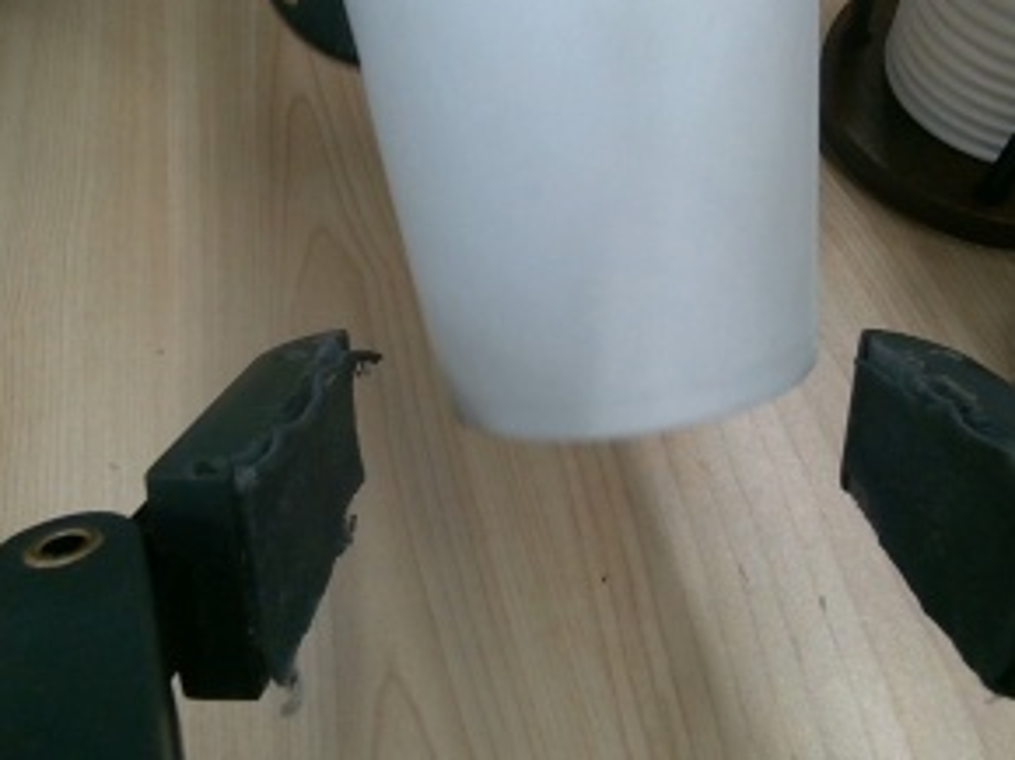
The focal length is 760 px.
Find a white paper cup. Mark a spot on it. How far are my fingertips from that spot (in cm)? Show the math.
Where the fingertips would meet: at (601, 383), depth: about 11.2 cm
White paper cup: at (586, 50), depth: about 8.2 cm
Ahead = object depth - fingertip depth = 8.2 - 11.2 = -3.0 cm
Right of the fingertips: about -0.4 cm
Down from the fingertips: about -3.8 cm
Straight-line distance = sqrt(ahead^2 + right^2 + down^2) = sqrt((-3.0)^2 + (-0.4)^2 + (-3.8)^2) = 4.9 cm
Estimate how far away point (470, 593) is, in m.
0.172
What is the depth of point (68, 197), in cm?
24.6
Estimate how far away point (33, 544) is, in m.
0.064
